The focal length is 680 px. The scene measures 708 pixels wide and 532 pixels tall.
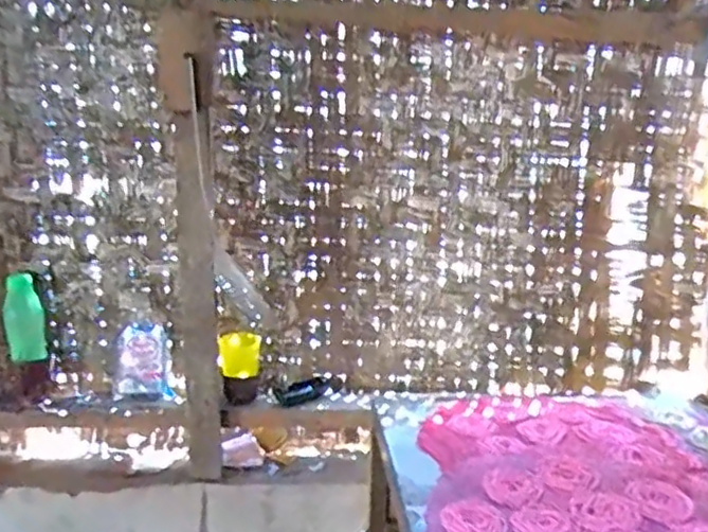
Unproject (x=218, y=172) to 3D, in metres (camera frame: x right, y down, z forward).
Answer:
(-0.256, -0.177, 1.293)

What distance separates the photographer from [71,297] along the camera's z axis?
1.31 m

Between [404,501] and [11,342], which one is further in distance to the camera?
[11,342]

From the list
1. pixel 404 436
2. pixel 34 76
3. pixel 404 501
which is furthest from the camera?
pixel 34 76

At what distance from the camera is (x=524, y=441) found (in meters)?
0.96

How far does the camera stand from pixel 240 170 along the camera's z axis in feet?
4.30

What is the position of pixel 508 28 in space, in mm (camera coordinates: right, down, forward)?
(291, -447, 1277)

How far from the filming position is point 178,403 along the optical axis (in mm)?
1317

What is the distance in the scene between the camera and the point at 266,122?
1270 mm

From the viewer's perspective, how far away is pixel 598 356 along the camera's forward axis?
1393 mm

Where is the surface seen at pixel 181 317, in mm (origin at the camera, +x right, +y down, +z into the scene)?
(-324, 96, 1286)

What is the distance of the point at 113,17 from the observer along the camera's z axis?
3.753 feet

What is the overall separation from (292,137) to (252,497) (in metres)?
0.68

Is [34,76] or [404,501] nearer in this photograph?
[404,501]

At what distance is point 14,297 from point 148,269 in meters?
0.24

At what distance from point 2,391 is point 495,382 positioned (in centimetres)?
97.7

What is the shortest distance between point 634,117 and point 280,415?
903 mm

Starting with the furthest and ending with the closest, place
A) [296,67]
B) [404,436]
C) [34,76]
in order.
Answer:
[296,67], [34,76], [404,436]

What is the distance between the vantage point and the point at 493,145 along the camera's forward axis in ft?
4.37

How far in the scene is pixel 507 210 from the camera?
1.36 m

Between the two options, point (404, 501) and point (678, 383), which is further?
point (678, 383)

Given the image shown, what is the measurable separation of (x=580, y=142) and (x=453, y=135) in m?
0.25

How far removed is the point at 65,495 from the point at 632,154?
1259mm
